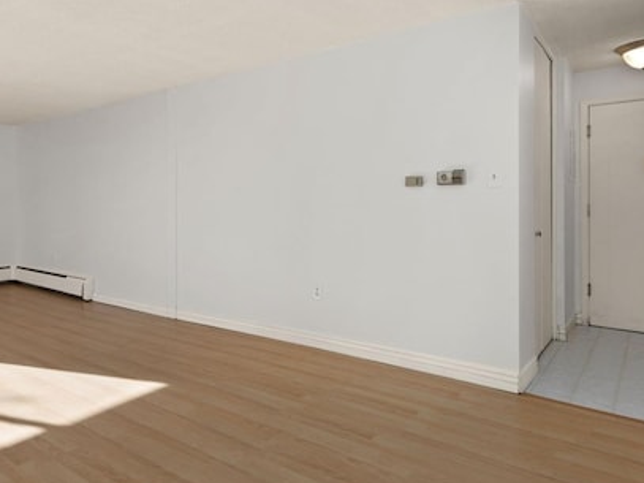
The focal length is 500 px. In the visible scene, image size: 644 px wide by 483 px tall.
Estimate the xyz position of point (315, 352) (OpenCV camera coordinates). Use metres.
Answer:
(-0.07, 0.91, 4.23)

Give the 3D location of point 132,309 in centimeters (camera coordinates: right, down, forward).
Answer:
(-226, 80, 583)

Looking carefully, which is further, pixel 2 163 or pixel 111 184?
pixel 2 163

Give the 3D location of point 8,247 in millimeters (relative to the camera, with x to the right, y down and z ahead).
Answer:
(-5008, 103, 7599)

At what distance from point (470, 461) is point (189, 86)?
431cm

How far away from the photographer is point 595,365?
402 centimetres

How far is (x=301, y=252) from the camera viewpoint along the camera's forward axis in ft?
14.4

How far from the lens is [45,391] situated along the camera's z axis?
3.24m

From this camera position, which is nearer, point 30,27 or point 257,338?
point 30,27

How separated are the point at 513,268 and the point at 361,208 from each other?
1187 millimetres

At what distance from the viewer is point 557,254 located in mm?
4741

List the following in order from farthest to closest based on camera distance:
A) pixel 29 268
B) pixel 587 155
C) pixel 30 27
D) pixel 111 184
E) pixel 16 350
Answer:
pixel 29 268, pixel 111 184, pixel 587 155, pixel 16 350, pixel 30 27

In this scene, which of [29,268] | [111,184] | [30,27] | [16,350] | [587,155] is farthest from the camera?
[29,268]

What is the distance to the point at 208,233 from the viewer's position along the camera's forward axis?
506 centimetres

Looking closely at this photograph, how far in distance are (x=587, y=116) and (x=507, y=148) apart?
2203mm

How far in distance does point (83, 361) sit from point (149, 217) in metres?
2.13

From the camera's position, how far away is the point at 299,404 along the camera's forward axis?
315cm

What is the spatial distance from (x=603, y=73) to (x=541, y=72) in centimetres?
126

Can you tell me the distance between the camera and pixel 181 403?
3115 mm

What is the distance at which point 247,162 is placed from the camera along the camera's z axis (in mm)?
4675

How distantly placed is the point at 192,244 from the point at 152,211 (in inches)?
30.2

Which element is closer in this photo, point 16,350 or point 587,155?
point 16,350

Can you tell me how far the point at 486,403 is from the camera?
3254 millimetres
